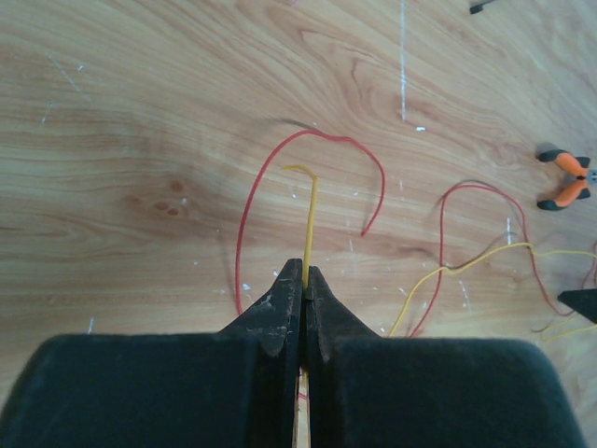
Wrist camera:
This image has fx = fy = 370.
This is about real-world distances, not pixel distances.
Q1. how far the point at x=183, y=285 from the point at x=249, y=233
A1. About 4.0 centimeters

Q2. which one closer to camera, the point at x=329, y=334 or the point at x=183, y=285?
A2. The point at x=329, y=334

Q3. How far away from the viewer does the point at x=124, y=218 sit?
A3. About 14.7 centimeters

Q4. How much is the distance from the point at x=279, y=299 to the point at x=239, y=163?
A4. About 9.2 centimeters

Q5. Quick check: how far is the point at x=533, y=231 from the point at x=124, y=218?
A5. About 38.6 centimeters

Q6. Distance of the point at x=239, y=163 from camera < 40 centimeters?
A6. Yes

